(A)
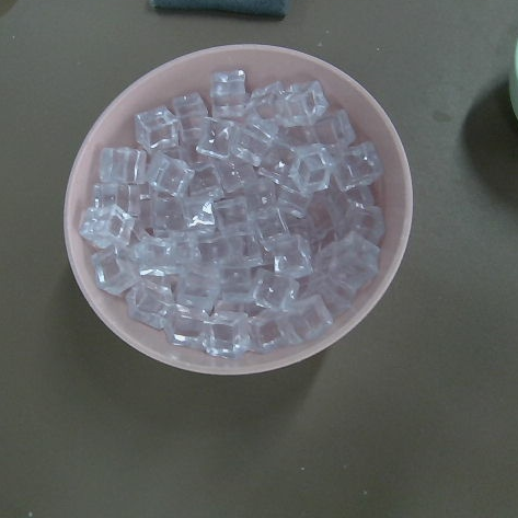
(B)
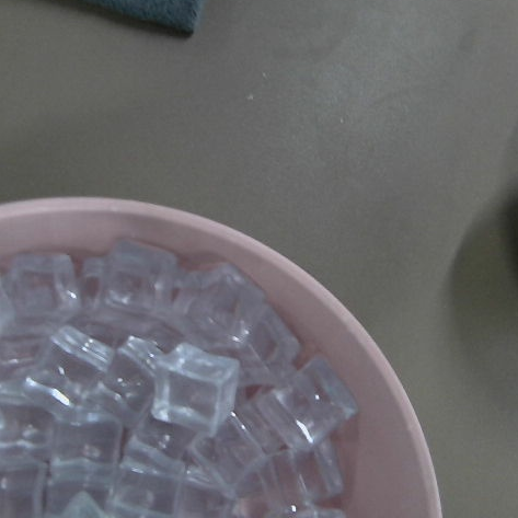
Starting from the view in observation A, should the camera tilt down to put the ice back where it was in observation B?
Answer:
no
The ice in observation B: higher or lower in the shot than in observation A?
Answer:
lower
